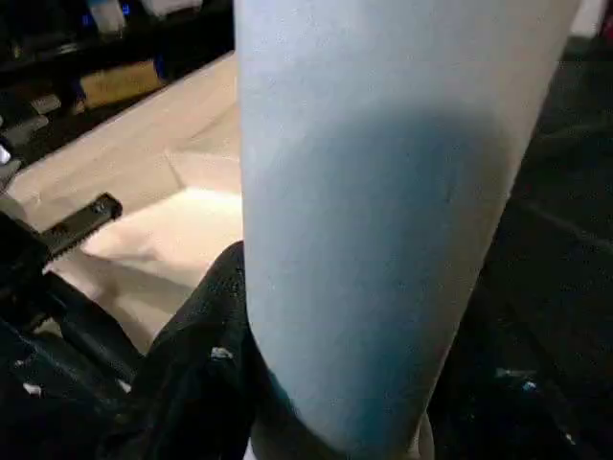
estimated depth of the tube seen at [383, 211] = 4.8 cm
3D distance between point [436, 98] and the tube seen at [383, 211] = 1.4 cm
point [436, 98] z-depth = 4.1 cm
range point [450, 52] to point [312, 413] = 6.3 cm
farther of point [425, 169] and point [312, 413] = point [312, 413]
distance camera to point [450, 52] = 3.9 cm
point [466, 150] z-depth = 4.4 cm
